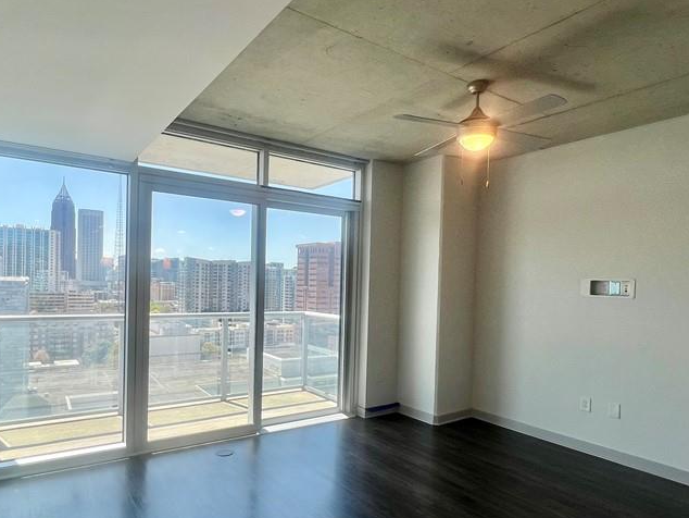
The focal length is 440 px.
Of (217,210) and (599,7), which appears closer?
(599,7)

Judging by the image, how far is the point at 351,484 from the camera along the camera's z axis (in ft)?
9.82

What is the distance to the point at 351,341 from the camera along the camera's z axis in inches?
184

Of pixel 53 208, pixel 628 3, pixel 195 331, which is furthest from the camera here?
pixel 195 331

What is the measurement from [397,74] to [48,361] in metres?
3.18

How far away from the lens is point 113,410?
132 inches

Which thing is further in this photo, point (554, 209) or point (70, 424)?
point (554, 209)

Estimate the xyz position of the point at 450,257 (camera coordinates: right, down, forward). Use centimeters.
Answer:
(106, 0, 457)

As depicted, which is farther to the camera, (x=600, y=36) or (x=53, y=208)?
(x=53, y=208)

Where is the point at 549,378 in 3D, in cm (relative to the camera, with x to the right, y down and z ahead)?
(188, 113, 415)

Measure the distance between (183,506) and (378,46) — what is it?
2.94 metres

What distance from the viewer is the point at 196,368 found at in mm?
3721

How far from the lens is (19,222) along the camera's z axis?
3.00m

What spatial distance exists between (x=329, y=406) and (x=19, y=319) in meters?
2.98

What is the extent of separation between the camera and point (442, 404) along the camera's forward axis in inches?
175

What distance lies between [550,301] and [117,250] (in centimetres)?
383

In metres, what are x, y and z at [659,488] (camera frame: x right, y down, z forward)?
(2.26, 1.67, 3.22)

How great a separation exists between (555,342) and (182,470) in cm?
341

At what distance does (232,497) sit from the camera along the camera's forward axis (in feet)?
8.89

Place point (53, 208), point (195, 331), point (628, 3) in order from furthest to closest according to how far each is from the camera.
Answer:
point (195, 331)
point (53, 208)
point (628, 3)

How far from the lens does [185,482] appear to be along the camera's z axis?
9.46ft

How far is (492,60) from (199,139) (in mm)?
2361

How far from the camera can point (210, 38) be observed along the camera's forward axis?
5.62 feet
